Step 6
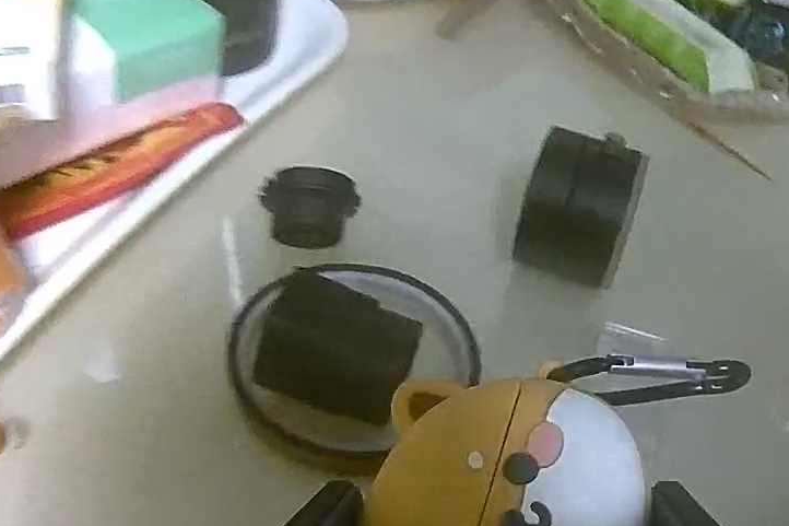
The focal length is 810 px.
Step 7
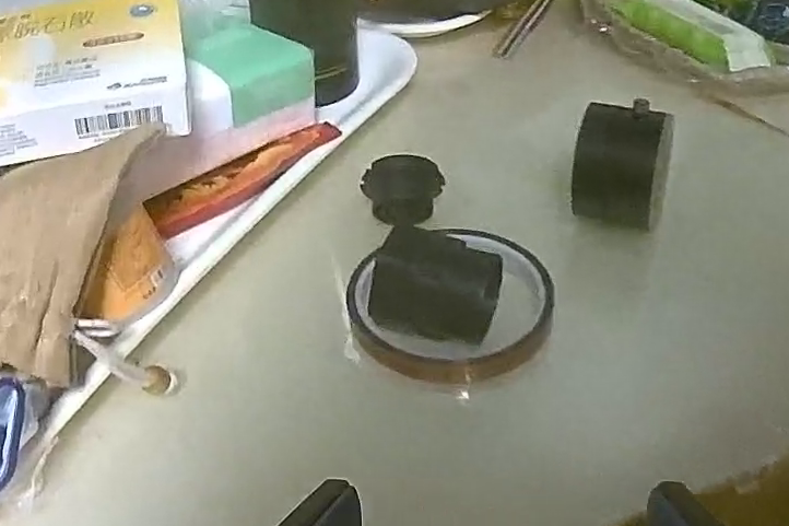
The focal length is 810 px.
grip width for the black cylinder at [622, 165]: 4.4 centimeters.
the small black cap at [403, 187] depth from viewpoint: 37.7 centimeters.
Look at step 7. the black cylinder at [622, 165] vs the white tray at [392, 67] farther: The white tray.
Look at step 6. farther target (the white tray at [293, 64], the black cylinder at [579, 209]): The white tray.
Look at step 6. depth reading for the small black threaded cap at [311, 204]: 29.9 centimeters.
